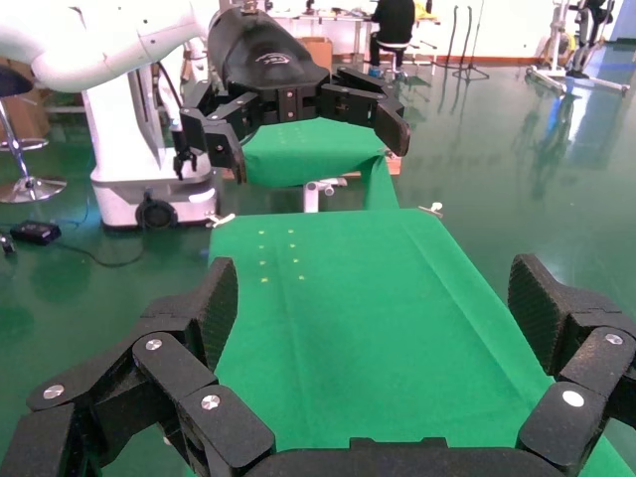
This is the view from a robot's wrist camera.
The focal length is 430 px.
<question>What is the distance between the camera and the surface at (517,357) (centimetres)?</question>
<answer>69 cm</answer>
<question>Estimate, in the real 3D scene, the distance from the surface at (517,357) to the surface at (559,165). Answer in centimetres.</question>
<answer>247 cm</answer>
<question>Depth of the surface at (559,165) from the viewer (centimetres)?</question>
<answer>271 cm</answer>
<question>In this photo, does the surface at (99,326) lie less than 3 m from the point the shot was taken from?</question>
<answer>yes</answer>
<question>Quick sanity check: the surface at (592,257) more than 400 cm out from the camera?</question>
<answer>no</answer>
